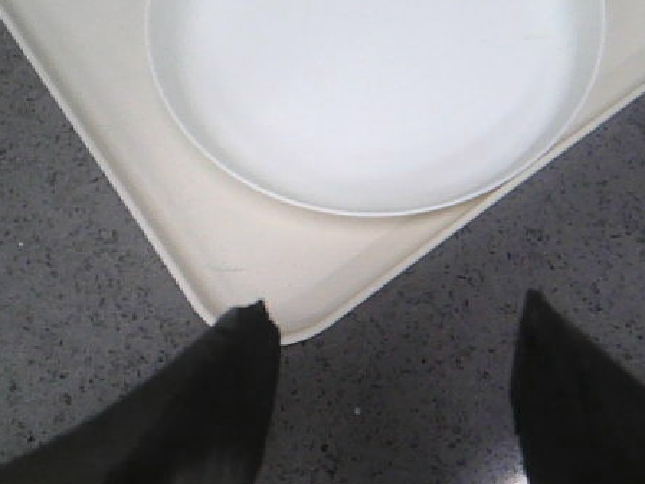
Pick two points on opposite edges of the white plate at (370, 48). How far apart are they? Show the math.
Actual size: about 18.3 cm
Edge pixels: (150, 49), (601, 49)
Size in pixels = 601 - 150 = 451 px
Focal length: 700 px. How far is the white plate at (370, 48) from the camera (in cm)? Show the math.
Distance from the camera = focal length * actual size / size in pixels = 700 * 18.3 / 451 = 28.4 cm
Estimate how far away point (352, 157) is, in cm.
28.5
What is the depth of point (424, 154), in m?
0.285
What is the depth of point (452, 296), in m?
0.266
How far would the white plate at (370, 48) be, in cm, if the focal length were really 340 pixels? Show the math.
Distance from the camera = focal length * actual size / size in pixels = 340 * 18.3 / 451 = 13.8 cm
